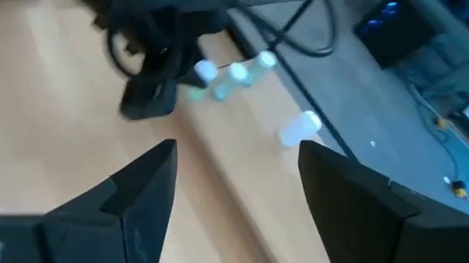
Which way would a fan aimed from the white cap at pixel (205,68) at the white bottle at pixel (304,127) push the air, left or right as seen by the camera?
right
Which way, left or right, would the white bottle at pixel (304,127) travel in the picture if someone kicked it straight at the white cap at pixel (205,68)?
left
